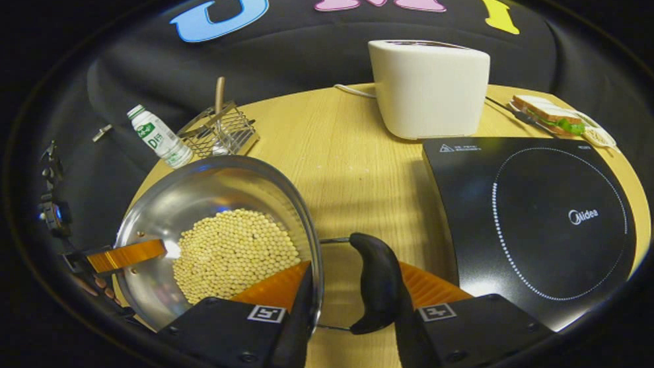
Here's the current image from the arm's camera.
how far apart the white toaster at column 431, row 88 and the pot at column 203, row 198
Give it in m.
0.315 m.

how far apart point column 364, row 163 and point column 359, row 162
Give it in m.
0.007 m.

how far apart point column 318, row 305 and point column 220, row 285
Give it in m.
0.139 m.

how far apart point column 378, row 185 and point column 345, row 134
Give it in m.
0.122 m.

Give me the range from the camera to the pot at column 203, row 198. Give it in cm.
21.8 cm.

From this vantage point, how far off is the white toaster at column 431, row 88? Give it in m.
0.180 m.

